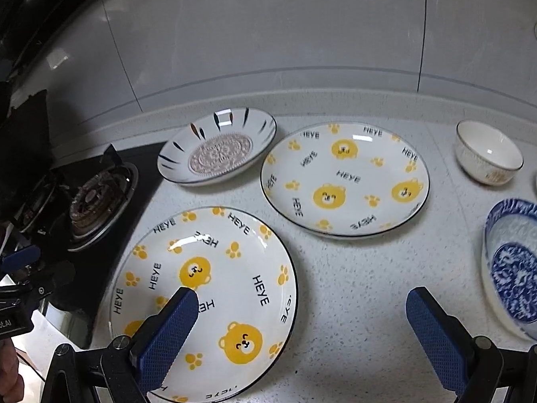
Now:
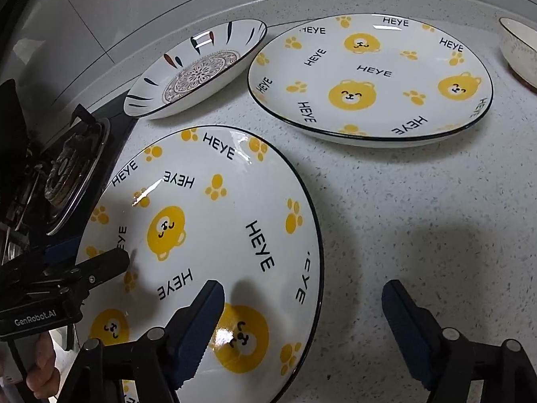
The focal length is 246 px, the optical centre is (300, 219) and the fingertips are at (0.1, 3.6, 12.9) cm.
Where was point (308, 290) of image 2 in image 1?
[288, 316]
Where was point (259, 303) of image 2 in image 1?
[258, 323]
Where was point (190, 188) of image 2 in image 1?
[214, 247]
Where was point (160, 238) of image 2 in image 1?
[190, 277]
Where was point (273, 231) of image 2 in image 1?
[270, 283]
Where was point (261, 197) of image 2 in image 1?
[264, 262]
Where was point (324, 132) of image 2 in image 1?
[306, 228]
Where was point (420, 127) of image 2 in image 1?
[370, 224]
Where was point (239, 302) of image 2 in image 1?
[245, 322]
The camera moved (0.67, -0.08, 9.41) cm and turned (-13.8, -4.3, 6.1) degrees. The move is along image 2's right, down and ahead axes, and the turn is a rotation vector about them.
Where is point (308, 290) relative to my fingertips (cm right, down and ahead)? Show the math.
Match in image 1: (288, 316)
Lens distortion: too large to triangulate
Depth by eye: about 10.0 cm
Right of the camera = (x - centre x) * depth / focal length = (308 - 300) * 10.0 / 246 = 0.3 cm
Down from the camera = (y - centre y) * depth / focal length = (290 - 219) * 10.0 / 246 = 2.9 cm
Offset = (right, down, depth) - fingertips = (0.3, 2.9, 10.0) - (0.1, 3.6, 12.9) = (0.2, -0.7, -2.9) cm
Would the fingertips close on that exact spot? maybe
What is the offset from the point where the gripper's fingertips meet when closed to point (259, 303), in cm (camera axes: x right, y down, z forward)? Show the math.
Match in image 1: (258, 323)
Lens distortion: too large to triangulate
Depth by eye: about 11.9 cm
Right of the camera: about -2.1 cm
Down from the camera: about 4.3 cm
Offset = (right, down, depth) - fingertips = (-2.1, 4.3, 11.9) - (0.1, 3.6, 12.9) = (-2.2, 0.7, -1.0) cm
Would the fingertips close on that exact spot? maybe
